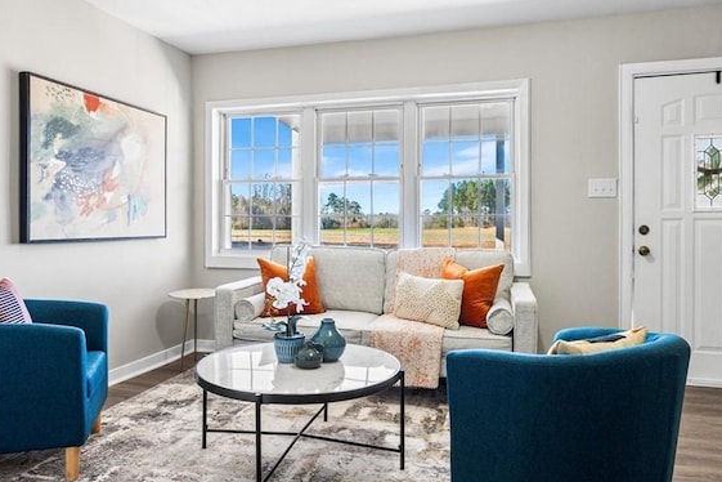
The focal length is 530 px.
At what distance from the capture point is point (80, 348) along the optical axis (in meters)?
2.19

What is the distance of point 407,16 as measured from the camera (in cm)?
369

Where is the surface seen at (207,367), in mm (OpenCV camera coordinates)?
(-678, 561, 2363)

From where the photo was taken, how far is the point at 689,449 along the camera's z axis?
8.67ft

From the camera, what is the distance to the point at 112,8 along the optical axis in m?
3.51

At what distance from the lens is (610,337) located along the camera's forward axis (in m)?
1.79

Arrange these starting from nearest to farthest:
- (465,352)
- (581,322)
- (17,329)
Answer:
(465,352) < (17,329) < (581,322)

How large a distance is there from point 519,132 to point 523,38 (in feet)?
2.20

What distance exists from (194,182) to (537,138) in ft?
9.25

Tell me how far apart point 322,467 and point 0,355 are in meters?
1.41

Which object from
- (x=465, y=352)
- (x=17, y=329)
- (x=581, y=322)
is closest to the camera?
(x=465, y=352)

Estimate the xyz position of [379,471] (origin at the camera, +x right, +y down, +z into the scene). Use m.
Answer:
(0.08, 1.00, 2.34)

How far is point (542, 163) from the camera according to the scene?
3.85 m

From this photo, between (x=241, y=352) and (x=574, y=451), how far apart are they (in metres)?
1.65

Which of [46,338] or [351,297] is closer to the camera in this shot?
[46,338]

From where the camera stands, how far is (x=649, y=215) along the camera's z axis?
369cm

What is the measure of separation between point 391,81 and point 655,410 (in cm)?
316

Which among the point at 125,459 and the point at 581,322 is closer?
the point at 125,459

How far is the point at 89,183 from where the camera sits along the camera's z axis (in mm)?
3381

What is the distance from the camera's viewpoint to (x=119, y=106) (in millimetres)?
3628

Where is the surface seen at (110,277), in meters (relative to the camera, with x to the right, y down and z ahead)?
(-1.71, 0.25, 3.63)

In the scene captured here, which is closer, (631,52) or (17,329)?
(17,329)

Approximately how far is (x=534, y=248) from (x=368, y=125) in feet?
5.31
